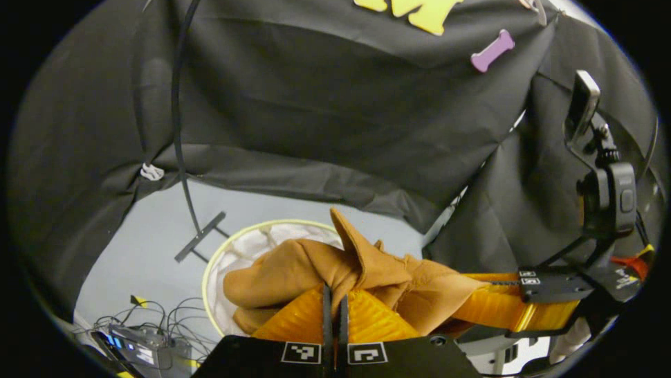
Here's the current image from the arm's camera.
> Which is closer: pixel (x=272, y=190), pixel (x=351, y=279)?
pixel (x=351, y=279)
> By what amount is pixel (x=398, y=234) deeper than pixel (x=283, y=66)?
56.9 cm
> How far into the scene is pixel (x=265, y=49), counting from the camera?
50.7 cm
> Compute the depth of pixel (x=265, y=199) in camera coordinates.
99.4 cm
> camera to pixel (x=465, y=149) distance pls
83.0 cm
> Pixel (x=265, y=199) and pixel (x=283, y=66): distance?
66.6 cm
